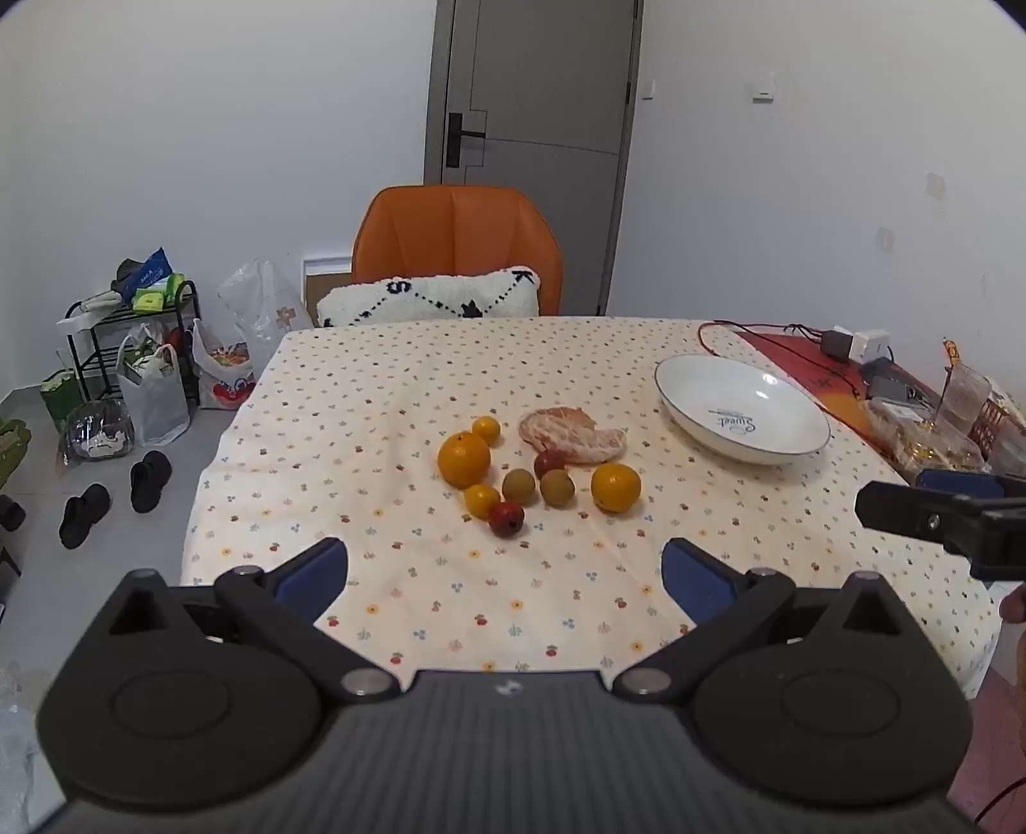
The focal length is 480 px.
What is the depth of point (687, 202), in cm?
150.9
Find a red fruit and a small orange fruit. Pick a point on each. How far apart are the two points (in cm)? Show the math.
Red fruit: at (507, 516), depth ≈ 32.2 cm
Small orange fruit: at (465, 459), depth ≈ 35.8 cm
Offset across the image ≈ 4.9 cm
Depth offset = 35.8 − 32.2 = 3.6 cm
Distance = √(offset across the image² + depth offset²) = √(4.9² + 3.6²) = 6.1 cm
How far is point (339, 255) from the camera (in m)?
1.800
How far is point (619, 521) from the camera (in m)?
0.350
